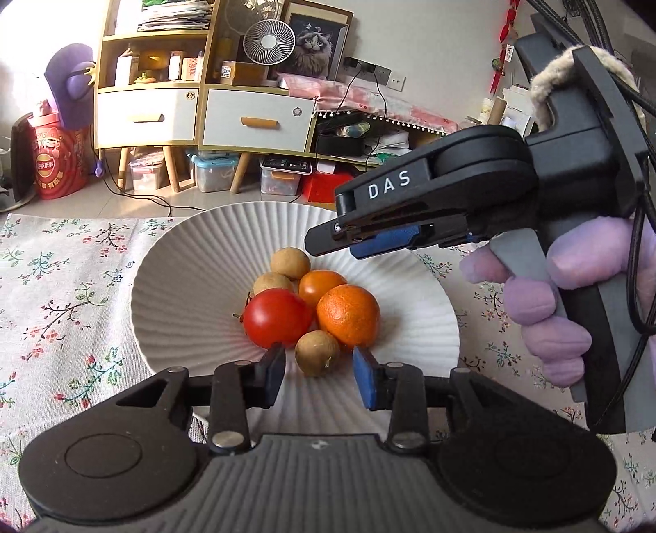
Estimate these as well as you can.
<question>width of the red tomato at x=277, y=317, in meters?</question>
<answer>approx. 0.037 meters</answer>
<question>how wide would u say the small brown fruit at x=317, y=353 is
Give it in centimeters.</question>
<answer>approx. 2.6 centimeters</answer>
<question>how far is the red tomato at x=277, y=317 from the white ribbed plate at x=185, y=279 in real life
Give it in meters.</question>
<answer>approx. 0.069 meters</answer>
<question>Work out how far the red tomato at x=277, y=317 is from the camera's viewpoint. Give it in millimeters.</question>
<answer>approx. 170 millimeters</answer>
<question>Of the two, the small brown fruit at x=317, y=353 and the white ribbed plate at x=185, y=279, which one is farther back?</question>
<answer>the white ribbed plate</answer>
